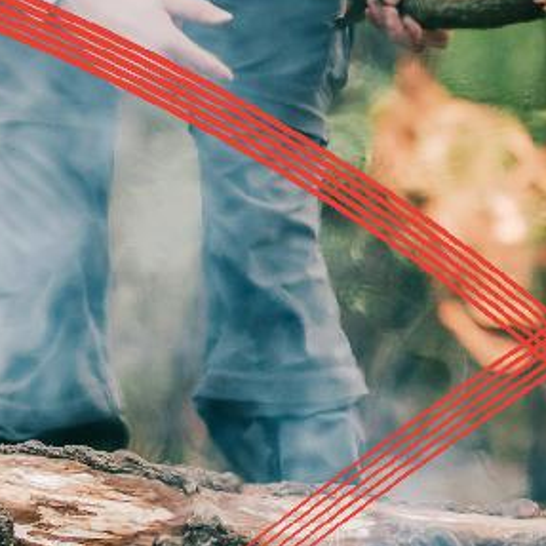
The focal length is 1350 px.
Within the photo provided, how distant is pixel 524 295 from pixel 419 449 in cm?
45

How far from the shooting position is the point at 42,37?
122 inches

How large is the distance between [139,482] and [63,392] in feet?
0.93

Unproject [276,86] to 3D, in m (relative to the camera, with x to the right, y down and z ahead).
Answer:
(0.01, -0.43, 3.17)

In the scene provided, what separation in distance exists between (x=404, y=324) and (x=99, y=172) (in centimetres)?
80

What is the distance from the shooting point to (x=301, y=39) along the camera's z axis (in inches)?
126

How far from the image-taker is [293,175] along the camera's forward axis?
10.4 ft

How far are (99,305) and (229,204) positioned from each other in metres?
0.38

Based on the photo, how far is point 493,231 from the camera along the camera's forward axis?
327 cm

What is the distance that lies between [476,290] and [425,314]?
0.45 ft

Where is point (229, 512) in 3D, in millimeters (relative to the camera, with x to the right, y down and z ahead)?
(-97, 532, 2962)

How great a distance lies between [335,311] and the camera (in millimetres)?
3209

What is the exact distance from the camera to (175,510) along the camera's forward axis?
2952 mm

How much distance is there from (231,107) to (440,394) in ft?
2.74

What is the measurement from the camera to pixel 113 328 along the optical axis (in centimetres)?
314

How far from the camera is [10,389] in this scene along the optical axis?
10.2 feet

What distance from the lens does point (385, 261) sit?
3215mm

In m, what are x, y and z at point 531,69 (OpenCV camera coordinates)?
(0.64, -0.50, 3.34)
